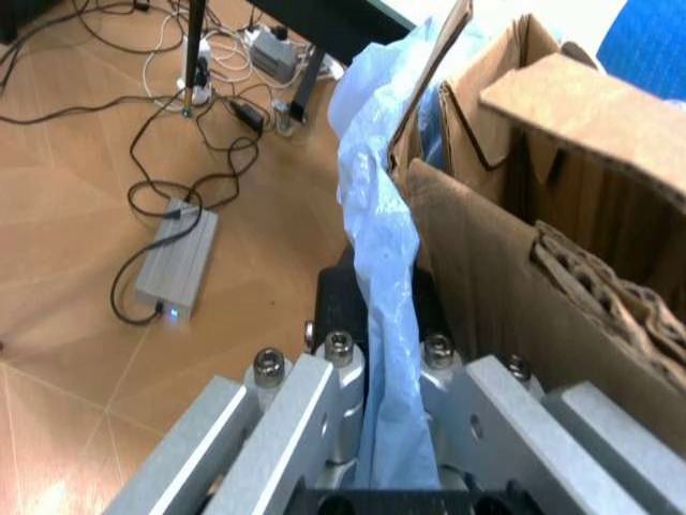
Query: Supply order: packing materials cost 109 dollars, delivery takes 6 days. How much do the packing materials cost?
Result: The packing materials cost 109 dollars.
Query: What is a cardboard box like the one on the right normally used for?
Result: It is normally used for packing, storing or shipping things.
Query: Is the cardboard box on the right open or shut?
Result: Open
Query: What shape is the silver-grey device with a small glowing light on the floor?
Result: It is a long, flat rectangular block.
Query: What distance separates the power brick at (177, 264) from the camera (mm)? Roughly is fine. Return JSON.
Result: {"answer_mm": 870}
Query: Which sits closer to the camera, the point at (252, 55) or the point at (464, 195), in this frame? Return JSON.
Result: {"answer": "point at (464, 195)"}
